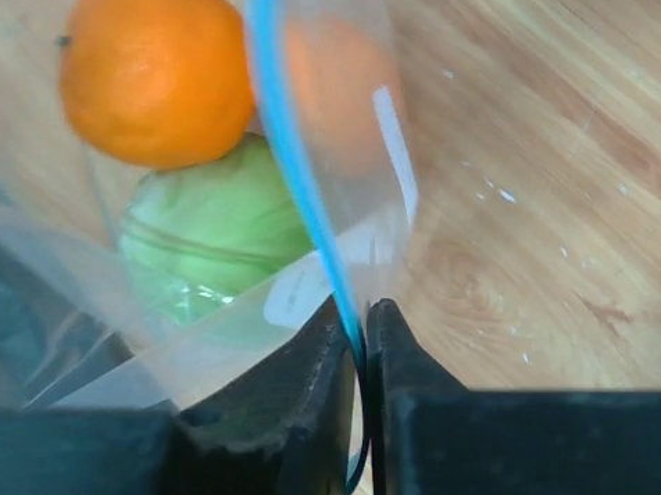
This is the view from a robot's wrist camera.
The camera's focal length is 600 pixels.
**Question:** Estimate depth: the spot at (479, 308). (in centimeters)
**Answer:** About 29.1 cm from the camera.

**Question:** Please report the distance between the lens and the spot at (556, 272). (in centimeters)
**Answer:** I'd estimate 27.9 cm.

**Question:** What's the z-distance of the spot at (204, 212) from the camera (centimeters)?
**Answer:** Estimated at 24.9 cm.

